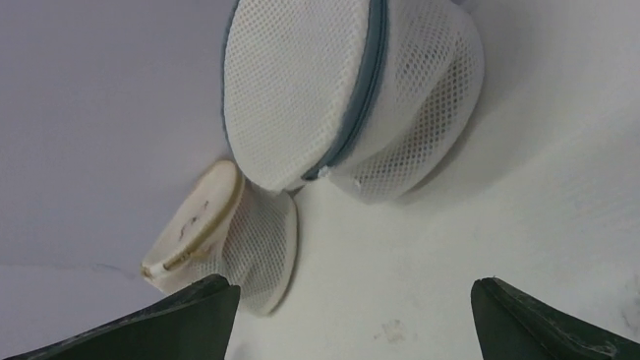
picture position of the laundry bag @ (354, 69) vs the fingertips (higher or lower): higher
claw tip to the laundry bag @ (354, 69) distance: 4 in
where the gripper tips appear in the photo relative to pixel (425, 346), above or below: above
